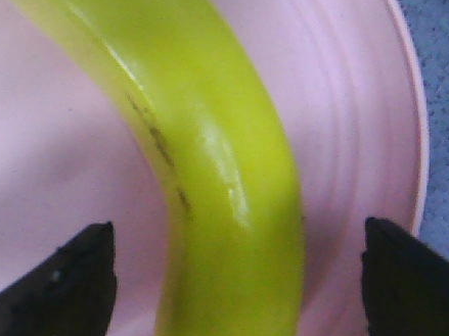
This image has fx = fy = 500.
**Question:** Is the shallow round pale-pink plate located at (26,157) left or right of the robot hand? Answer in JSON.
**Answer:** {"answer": "left"}

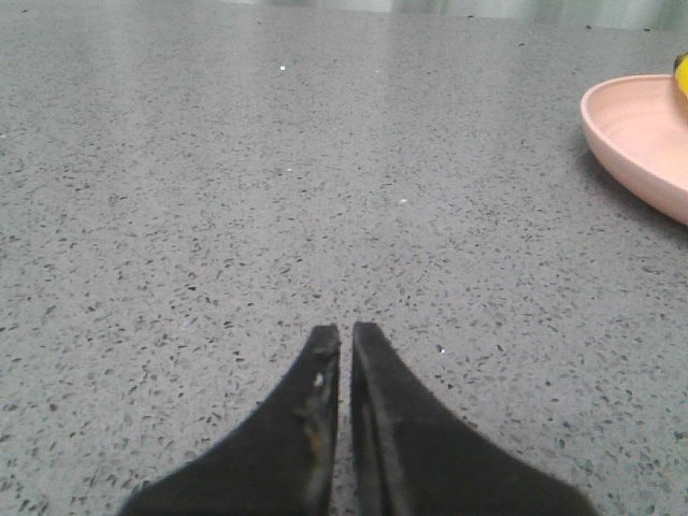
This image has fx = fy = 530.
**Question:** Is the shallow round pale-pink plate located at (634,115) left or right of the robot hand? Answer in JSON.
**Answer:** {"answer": "right"}

